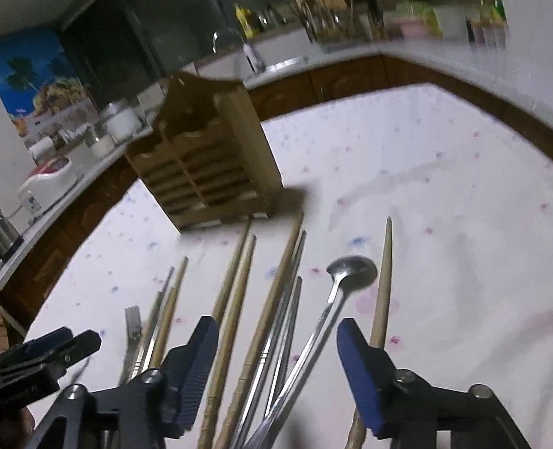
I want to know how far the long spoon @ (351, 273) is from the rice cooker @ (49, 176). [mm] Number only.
1354
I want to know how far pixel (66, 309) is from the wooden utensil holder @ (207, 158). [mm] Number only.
320
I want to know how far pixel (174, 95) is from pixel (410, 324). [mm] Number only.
332
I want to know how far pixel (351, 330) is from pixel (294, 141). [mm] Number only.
394
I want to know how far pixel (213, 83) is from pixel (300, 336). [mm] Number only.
267
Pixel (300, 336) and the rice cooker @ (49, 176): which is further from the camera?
rice cooker @ (49, 176)
